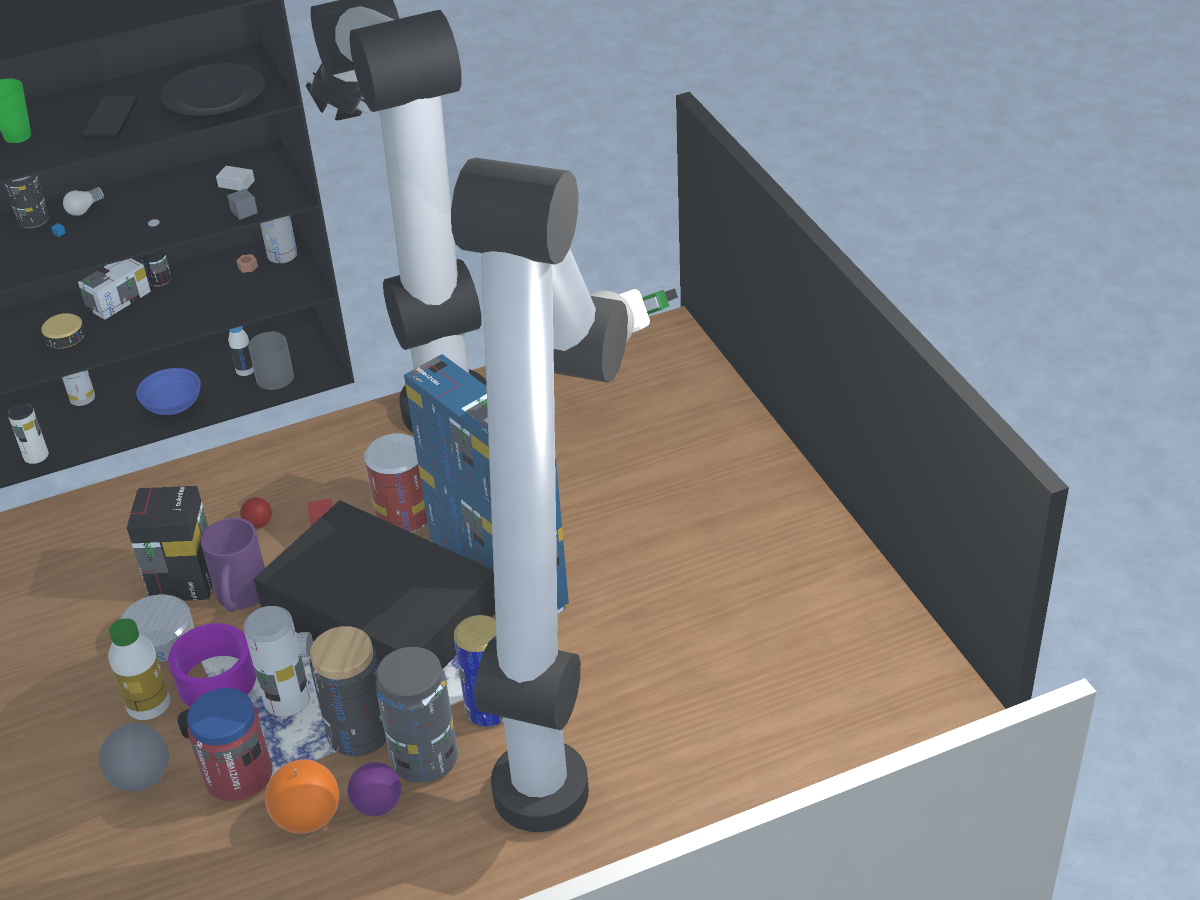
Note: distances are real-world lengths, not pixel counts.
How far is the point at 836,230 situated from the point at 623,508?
2.233 metres

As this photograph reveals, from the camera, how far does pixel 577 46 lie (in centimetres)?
502.1

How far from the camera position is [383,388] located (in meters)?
3.881

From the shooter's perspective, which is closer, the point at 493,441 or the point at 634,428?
the point at 493,441

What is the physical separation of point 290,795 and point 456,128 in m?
3.174

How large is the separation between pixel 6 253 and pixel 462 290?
168.8 cm

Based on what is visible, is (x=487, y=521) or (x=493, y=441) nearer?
(x=493, y=441)

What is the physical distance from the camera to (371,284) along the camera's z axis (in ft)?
13.724

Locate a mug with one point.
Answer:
(233,562)

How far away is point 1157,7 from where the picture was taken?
502.5 centimetres

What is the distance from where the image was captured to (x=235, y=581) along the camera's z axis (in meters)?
2.053

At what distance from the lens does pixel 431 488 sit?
206.9cm

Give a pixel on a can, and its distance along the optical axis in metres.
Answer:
[161,621], 2.027 metres

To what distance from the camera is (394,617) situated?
1969mm

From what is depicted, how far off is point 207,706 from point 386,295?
633mm

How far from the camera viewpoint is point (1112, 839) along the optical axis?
2.887 metres

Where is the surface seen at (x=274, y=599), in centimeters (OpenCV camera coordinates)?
(-38.3, 17.6, 202.9)

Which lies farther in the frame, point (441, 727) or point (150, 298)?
point (150, 298)

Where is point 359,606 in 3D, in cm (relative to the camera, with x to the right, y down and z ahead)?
(-27.7, 18.0, 198.5)
